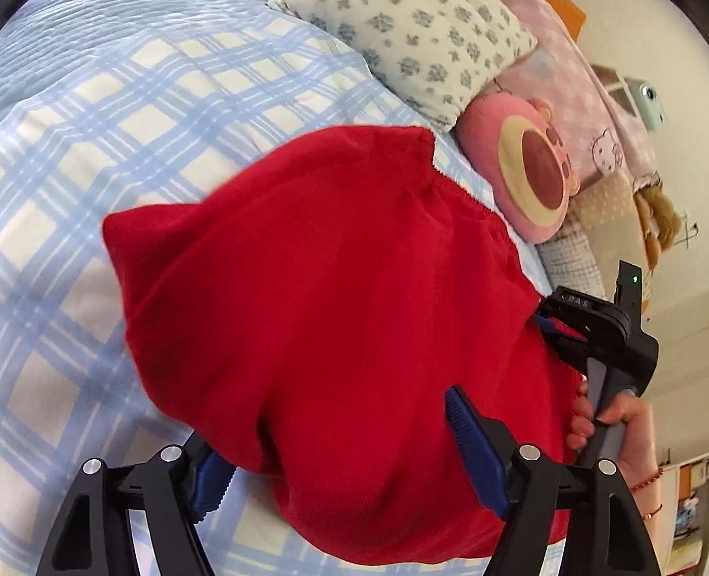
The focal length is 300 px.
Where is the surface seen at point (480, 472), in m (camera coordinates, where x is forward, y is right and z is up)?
(0.072, 0.038, -0.054)

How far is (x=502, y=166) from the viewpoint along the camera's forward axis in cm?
48.1

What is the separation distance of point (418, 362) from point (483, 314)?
0.054 m

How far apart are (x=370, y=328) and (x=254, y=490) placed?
0.270ft

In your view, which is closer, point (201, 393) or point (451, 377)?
point (201, 393)

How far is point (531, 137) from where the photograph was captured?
0.450m

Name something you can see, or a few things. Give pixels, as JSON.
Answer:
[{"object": "large red skirt", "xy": [335, 291]}, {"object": "blue-and-cream plaid bedsheet", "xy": [75, 184]}]

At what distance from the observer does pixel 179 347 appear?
2.48 inches

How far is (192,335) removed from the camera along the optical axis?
0.210 feet

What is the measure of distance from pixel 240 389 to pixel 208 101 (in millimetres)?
189

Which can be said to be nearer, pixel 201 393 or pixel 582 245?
pixel 201 393

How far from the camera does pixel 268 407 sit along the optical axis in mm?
77

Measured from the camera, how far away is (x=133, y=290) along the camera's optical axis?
61mm

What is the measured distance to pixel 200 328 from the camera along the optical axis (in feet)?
0.213

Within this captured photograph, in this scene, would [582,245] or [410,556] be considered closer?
[410,556]

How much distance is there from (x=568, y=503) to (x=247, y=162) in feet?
0.702

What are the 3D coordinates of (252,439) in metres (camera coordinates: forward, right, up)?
(0.071, -0.028, -0.041)

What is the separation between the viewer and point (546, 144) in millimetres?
461
